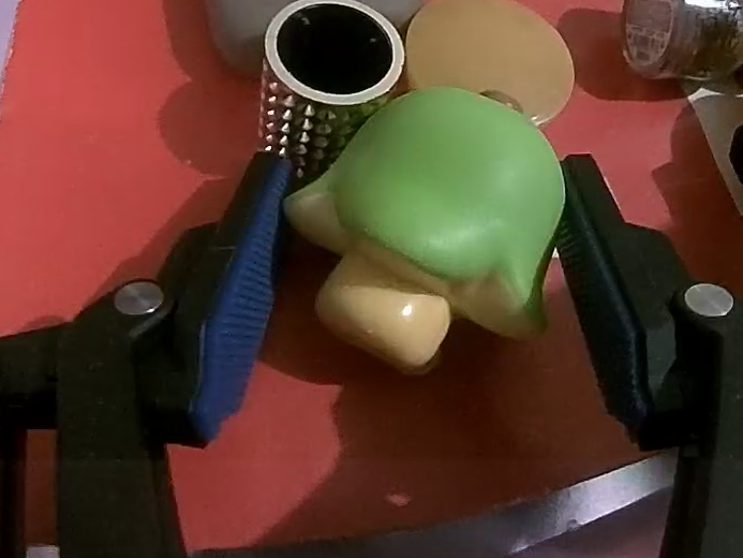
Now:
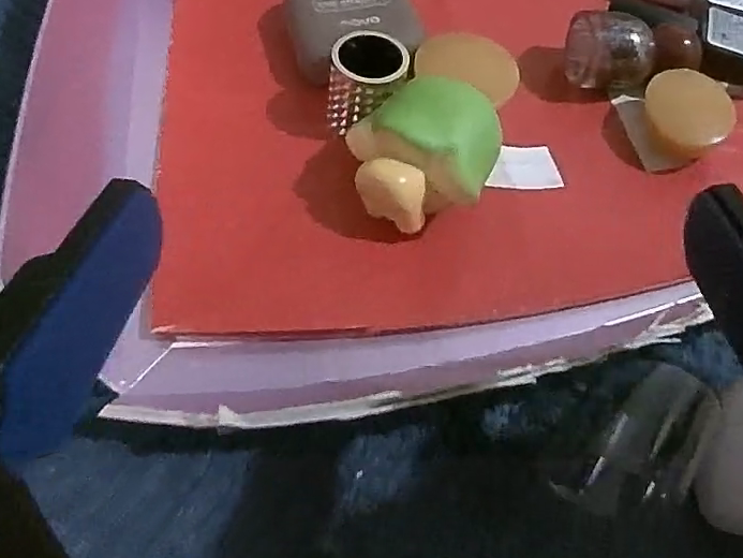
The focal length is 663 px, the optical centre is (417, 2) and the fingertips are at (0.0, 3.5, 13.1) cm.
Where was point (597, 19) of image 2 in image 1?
out of view
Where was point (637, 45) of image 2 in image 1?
[737, 19]
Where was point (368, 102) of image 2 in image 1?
[325, 132]
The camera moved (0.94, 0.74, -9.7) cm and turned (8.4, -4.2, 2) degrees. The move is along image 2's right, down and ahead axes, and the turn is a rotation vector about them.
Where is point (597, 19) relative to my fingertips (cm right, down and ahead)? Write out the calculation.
Same point in image 1: out of view, so can't triangulate
Estimated depth ~ 25.0 cm
Right of the camera ~ 7.0 cm
Down from the camera ~ 0.7 cm
From the fingertips = (right, down, depth) - fingertips = (7.0, 0.7, 25.0) - (0.0, 3.5, 13.1) = (7.0, -2.8, 11.9) cm
Is that point where the fingertips would close? no
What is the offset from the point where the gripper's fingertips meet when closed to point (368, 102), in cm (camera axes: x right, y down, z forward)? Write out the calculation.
Same point in image 1: (325, 132)
Lens distortion: small
Corrected for the turn = (325, 132) rotated by (-8.4, 4.2, -2) degrees = (378, 238)
Disparity in y = 238 - 102 = 136 px
Pixels from centre = 238 - 2 = 236 px
Depth = (focal length * move down - pixels from centre * move ahead) / disparity = (663 * 0.74 - 236 * (-9.7)) / 136 = (490.62 - (-2289.2)) / 136 = 2779.82 / 136 = 20.4 cm
Right of the camera = (x - centre x) * depth / focal length = (368 - 417) * 20.4 / 663 = -1.5 cm
Down from the camera = (y - centre y) * depth / focal length = (102 - 2) * 20.4 / 663 = 3.1 cm
From the fingertips = (right, down, depth) - fingertips = (-1.5, 3.1, 20.4) - (0.0, 3.5, 13.1) = (-1.5, -0.4, 7.3) cm
Is that point where the fingertips would close? no
